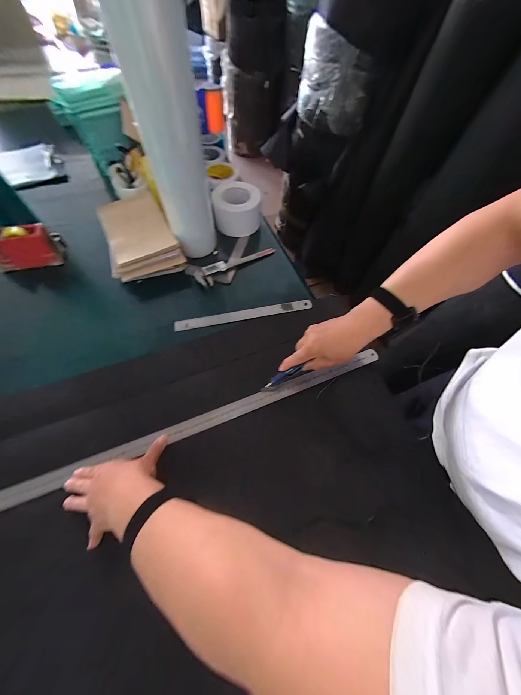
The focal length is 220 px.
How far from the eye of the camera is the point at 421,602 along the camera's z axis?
13.0 cm

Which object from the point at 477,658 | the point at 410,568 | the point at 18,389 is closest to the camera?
the point at 477,658

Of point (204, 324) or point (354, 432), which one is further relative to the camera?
point (204, 324)

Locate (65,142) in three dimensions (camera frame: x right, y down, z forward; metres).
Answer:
(-0.980, -1.030, 1.112)

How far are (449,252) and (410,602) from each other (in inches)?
13.73

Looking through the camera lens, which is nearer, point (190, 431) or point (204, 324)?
point (190, 431)

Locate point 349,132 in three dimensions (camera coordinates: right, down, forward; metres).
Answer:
(0.372, -0.903, 0.930)

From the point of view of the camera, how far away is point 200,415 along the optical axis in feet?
1.392

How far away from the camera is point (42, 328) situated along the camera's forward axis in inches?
24.12

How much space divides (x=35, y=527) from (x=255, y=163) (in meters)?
2.883

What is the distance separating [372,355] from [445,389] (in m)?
0.190

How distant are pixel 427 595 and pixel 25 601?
1.770ft

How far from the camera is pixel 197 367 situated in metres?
0.461

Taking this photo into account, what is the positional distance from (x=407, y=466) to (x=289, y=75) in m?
2.787

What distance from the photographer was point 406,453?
14.47 inches

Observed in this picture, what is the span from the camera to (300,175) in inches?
40.80

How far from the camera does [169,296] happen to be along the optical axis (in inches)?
23.34

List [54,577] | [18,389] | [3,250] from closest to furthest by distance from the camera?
1. [54,577]
2. [3,250]
3. [18,389]

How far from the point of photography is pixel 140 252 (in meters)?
0.533

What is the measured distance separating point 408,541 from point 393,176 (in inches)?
54.53

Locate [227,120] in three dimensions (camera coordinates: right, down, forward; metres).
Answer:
(-0.308, -2.105, 2.057)

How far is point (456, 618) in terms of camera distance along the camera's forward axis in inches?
4.70
